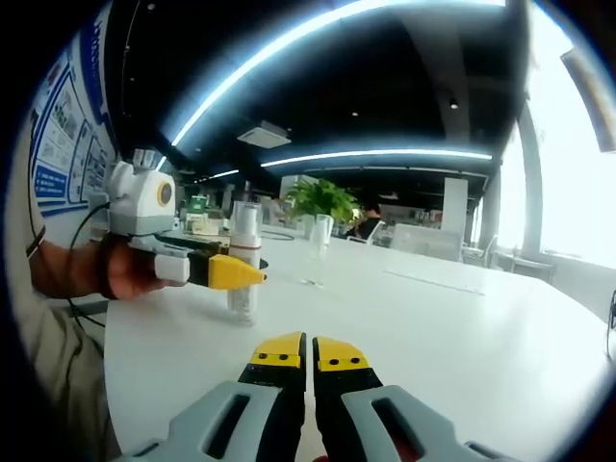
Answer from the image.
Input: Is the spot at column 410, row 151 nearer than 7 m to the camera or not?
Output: Yes
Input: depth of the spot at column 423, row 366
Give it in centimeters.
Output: Approx. 13.9 cm
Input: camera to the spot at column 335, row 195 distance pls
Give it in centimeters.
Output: Approx. 93.5 cm
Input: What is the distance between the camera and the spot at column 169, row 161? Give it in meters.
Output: Approx. 4.403 m
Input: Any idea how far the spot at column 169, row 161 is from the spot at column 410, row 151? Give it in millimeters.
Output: Approx. 6074 mm
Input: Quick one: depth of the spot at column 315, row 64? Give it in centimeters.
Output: Approx. 182.0 cm
